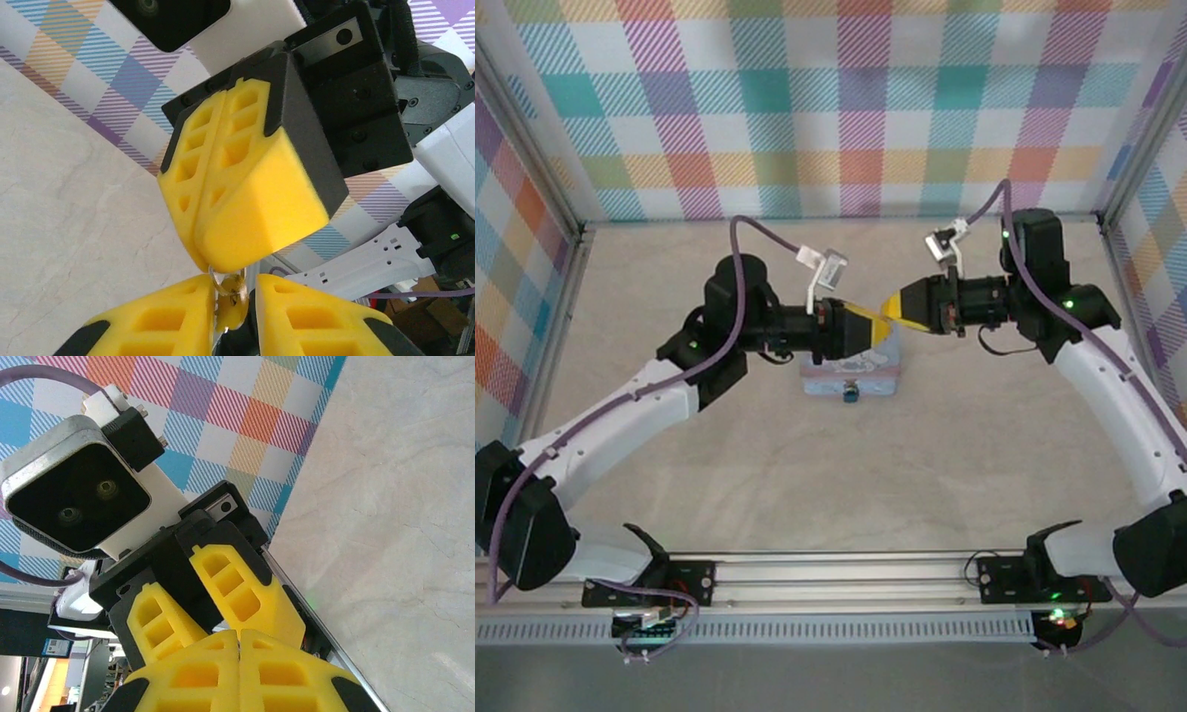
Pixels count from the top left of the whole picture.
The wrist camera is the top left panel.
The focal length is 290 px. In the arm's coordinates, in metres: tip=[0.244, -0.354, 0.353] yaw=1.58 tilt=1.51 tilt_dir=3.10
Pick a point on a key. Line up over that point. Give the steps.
Key: pixel (231, 295)
Spot straight below the gripper: (235, 289)
Gap right in the image ≈ -0.006 m
Gap up in the image ≈ -0.009 m
Image right, in the arm's axes = (cos(yaw), sin(yaw)) = (cos(1.58), sin(1.58)) = (-0.009, 1.000)
Image up, in the arm's axes = (-sin(yaw), cos(yaw)) = (-1.000, -0.009)
Move = gap right * image right + gap up * image up = -0.006 * (-0.009, 1.000) + (-0.009) * (-1.000, -0.009) = (0.009, -0.006) m
New position = tip + move = (0.244, -0.354) + (0.009, -0.006) = (0.253, -0.360) m
Distance to move = sqrt(0.009^2 + (-0.006)^2) = 0.011 m
Lined up before moving (within 0.02 m)? 0.011 < 0.02, so yes
